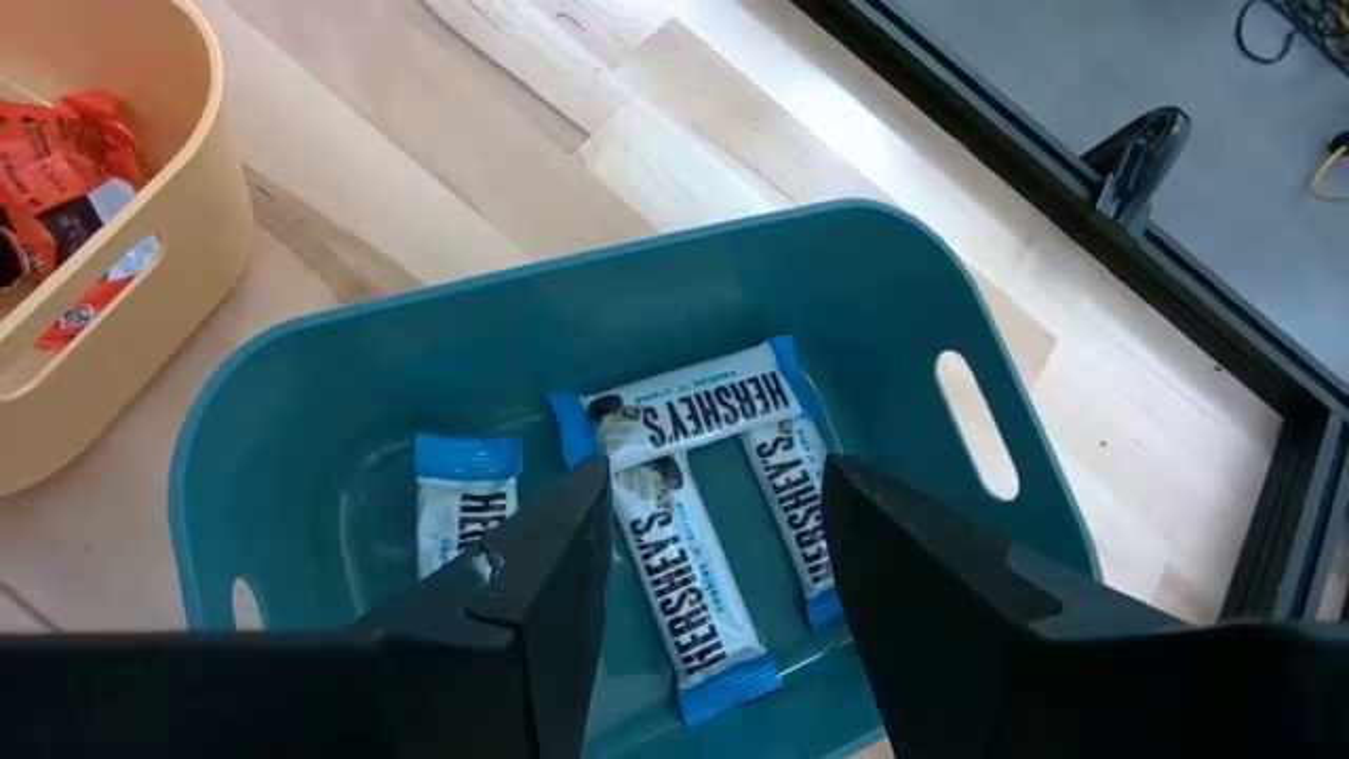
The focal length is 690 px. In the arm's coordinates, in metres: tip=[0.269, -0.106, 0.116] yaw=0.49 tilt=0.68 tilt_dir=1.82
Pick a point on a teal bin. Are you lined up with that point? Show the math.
Teal bin: pixel (447, 357)
Spot straight below the gripper: (631, 538)
Error right in the image ≈ -0.056 m
Error up in the image ≈ 0.044 m
Image right, in the arm's axes = (cos(yaw), sin(yaw)) = (cos(0.49), sin(0.49)) = (0.882, 0.471)
Image up, in the arm's axes = (-sin(yaw), cos(yaw)) = (-0.471, 0.882)
Move = error right × image right + error up × image up = -0.056 × (0.882, 0.471) + 0.044 × (-0.471, 0.882) = (-0.070, 0.012) m
New position = tip + move = (0.269, -0.106) + (-0.070, 0.012) = (0.199, -0.094) m
Distance to move = √((-0.070)² + 0.012²) = 0.071 m
Lined up (within 0.02 m)? 0.071 ≥ 0.02, so no
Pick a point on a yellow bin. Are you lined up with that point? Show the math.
Yellow bin: pixel (133, 49)
Spot straight below the gripper: (631, 538)
Error right in the image ≈ -0.147 m
Error up in the image ≈ 0.124 m
Image right, in the arm's axes = (cos(yaw), sin(yaw)) = (cos(0.49), sin(0.49)) = (0.882, 0.471)
Image up, in the arm's axes = (-sin(yaw), cos(yaw)) = (-0.471, 0.882)
Move = error right × image right + error up × image up = -0.147 × (0.882, 0.471) + 0.124 × (-0.471, 0.882) = (-0.188, 0.040) m
New position = tip + move = (0.269, -0.106) + (-0.188, 0.040) = (0.081, -0.066) m
Distance to move = √((-0.188)² + 0.040²) = 0.192 m
Lined up (within 0.02 m)? 0.192 ≥ 0.02, so no
